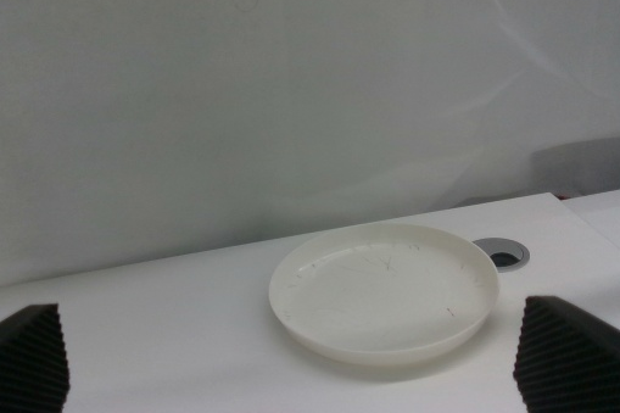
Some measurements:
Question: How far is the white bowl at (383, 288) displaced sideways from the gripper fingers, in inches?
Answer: right 3 inches

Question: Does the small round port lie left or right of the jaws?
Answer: right

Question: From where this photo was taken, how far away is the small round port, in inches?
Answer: 19 inches

